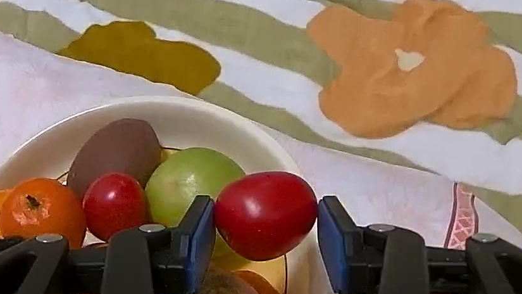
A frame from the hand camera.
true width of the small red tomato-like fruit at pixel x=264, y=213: 31mm
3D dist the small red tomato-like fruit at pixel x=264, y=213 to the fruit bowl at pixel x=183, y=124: 137mm
